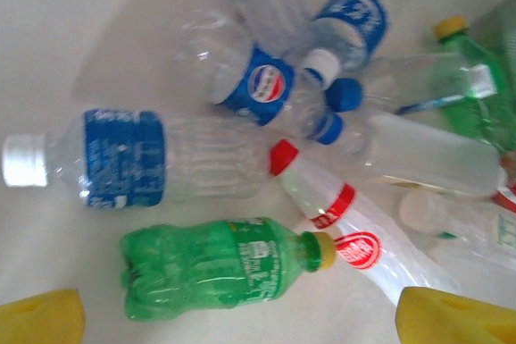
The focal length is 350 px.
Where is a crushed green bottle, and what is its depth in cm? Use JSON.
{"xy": [215, 270], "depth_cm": 22.1}
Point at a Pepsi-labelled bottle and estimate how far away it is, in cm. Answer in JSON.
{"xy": [251, 78], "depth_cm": 24.8}
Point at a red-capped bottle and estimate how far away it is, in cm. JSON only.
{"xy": [331, 212], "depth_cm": 28.1}
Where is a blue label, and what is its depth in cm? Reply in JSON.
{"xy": [126, 158], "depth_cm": 20.2}
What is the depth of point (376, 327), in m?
0.333
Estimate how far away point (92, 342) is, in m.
0.238
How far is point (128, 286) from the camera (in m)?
0.217
